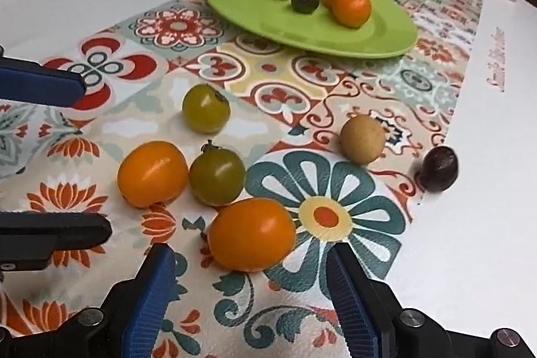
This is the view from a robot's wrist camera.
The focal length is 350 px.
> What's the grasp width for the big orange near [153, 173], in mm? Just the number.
35
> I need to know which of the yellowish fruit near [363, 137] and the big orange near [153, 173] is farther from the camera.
yellowish fruit
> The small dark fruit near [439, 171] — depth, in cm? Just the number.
18.9
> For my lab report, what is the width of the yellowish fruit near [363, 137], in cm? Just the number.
2.8
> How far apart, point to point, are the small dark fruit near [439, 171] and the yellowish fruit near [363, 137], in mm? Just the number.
52
